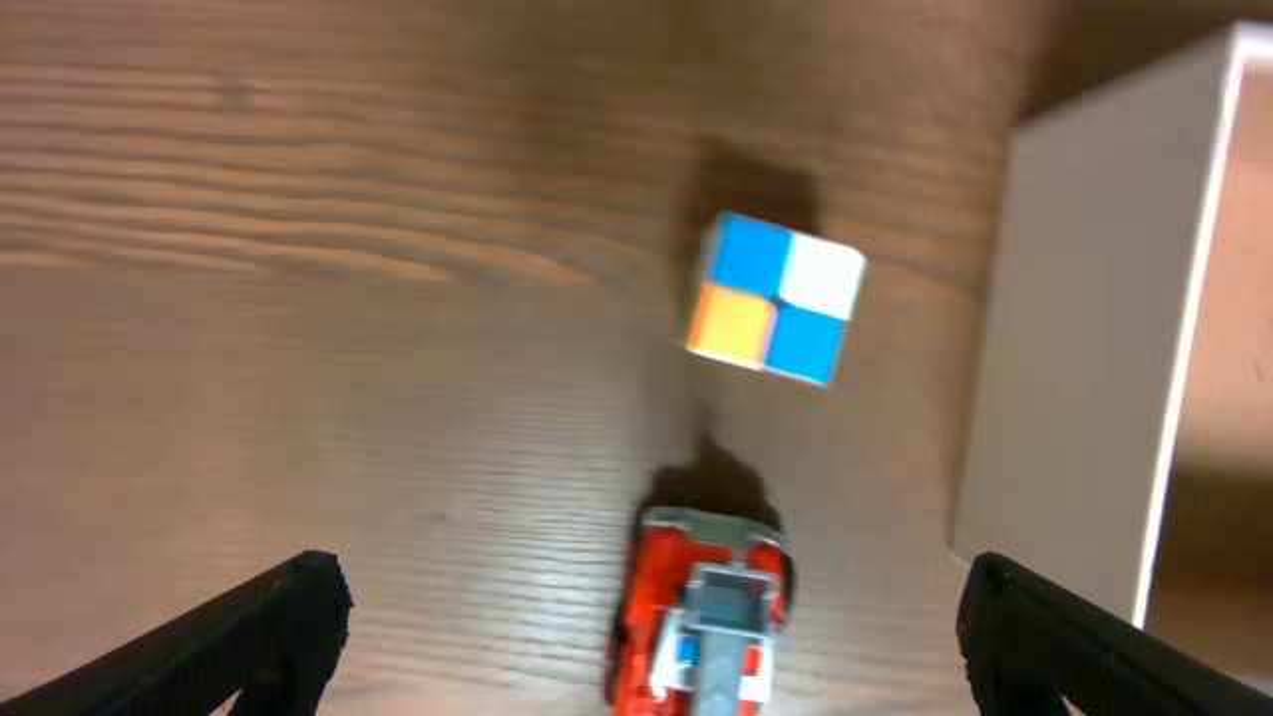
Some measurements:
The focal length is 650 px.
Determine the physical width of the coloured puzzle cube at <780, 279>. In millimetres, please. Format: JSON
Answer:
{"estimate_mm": 54}
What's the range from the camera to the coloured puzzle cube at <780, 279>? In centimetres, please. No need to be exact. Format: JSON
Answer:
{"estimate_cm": 23}
